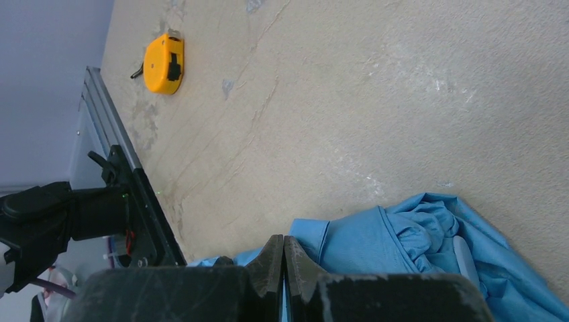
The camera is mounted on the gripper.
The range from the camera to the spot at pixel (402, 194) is 15.3 cm.
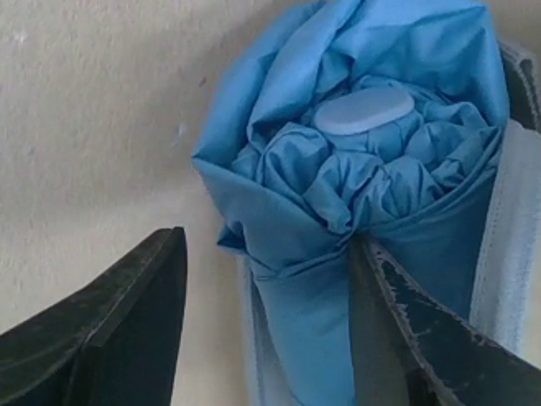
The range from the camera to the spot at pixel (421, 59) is 15.4 cm.
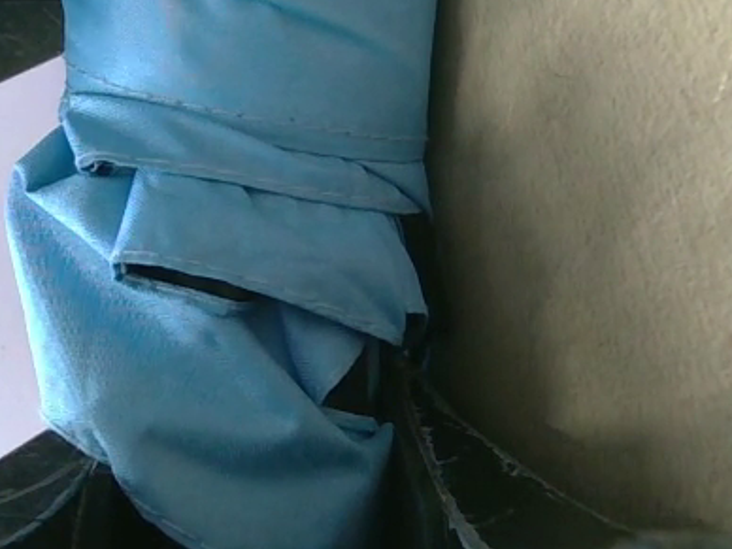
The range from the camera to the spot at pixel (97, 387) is 9.3 cm.
